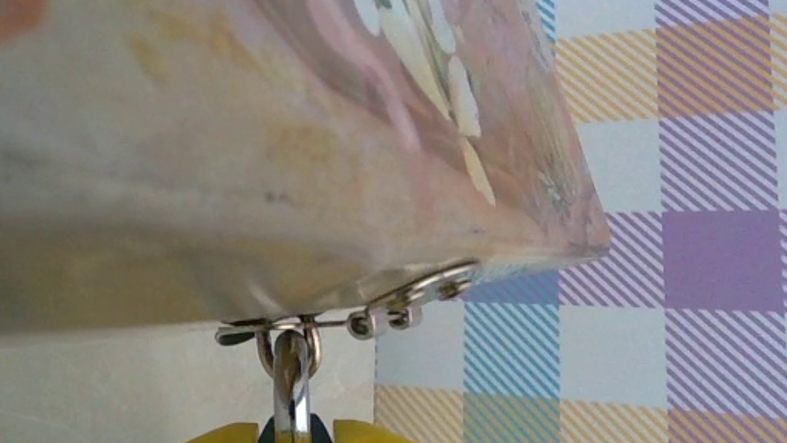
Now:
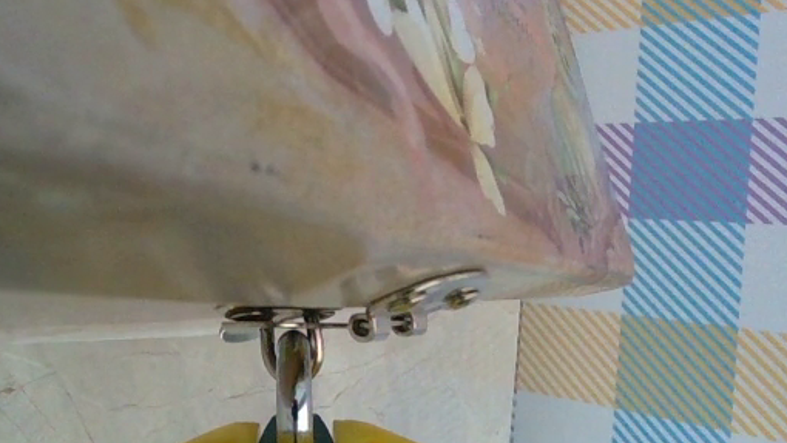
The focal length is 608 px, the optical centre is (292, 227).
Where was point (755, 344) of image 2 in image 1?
[573, 413]
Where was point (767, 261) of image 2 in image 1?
[578, 338]
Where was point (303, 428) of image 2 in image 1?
moved
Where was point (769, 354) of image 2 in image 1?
[585, 421]
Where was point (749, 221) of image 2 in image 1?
[561, 303]
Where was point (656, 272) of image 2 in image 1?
[491, 351]
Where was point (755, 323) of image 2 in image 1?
[572, 394]
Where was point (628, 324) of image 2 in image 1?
[470, 401]
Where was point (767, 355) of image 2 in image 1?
[583, 423]
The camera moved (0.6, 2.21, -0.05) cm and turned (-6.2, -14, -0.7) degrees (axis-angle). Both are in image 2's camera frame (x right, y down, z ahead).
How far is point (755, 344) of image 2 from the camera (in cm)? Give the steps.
In image 1: (573, 413)
Lens distortion: small
Without the rotation = (573, 413) rotated by (6.2, 14, 0.7) degrees = (766, 371)
Parallax in y = 371 - 344 = 27 px
Pixels from centre = 371 - 227 = 144 px
Depth = (focal length * move down - pixels from centre * move ahead) / parallax = (608 * 2.21 - 144 * (-0.05)) / 27 = (1343.68 - (-7.2)) / 27 = 1350.88 / 27 = 50.0 cm
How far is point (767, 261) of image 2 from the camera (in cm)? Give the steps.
In image 1: (578, 338)
Lens distortion: too large to triangulate
Estimated depth ~ 49.5 cm
